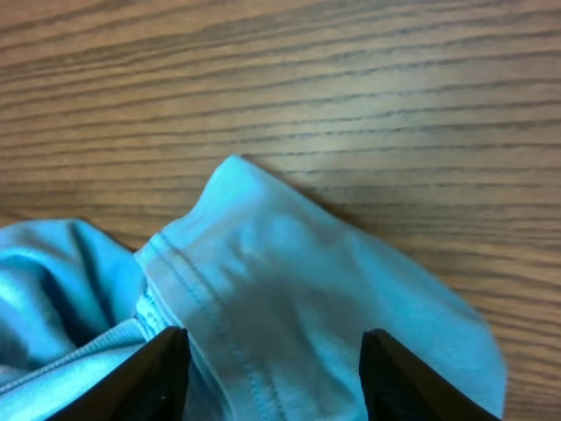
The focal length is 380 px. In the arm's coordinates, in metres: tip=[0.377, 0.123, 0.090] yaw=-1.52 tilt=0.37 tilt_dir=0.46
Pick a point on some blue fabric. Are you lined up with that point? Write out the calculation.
Blue fabric: at (36, 303)
Going straight down, the gripper lands at: (292, 294)
Error right in the picture ~ -0.122 m
Error up in the picture ~ -0.017 m
Picture right, in the arm's axes = (cos(yaw), sin(yaw)) = (cos(-1.52), sin(-1.52)) = (0.051, -0.999)
Picture up, in the arm's axes = (-sin(yaw), cos(yaw)) = (0.999, 0.051)
Move = error right * picture right + error up * picture up = -0.122 * (0.051, -0.999) + (-0.017) * (0.999, 0.051) = (-0.023, 0.121) m
Goal = tip + move = (0.377, 0.123) + (-0.023, 0.121) = (0.354, 0.244) m
Distance to move = sqrt((-0.023)**2 + 0.121**2) = 0.123 m
Lined up (within 0.02 m)? 0.123 >= 0.02, so no
